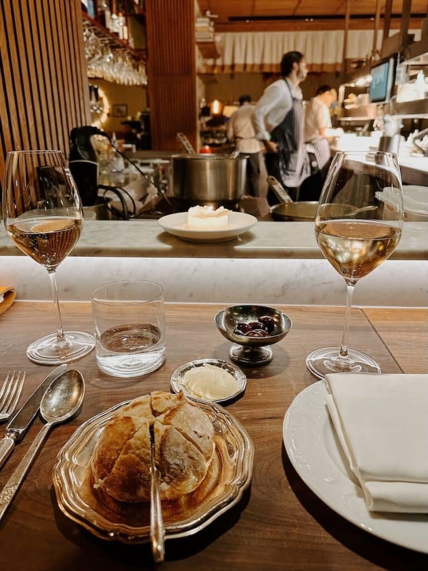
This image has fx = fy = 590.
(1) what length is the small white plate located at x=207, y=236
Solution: 146 millimetres
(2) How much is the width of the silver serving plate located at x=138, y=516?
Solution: 163 millimetres
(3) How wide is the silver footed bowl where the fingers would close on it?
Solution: 83 millimetres
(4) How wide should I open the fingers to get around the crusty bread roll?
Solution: 108 millimetres
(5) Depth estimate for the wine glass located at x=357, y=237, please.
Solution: 659 millimetres
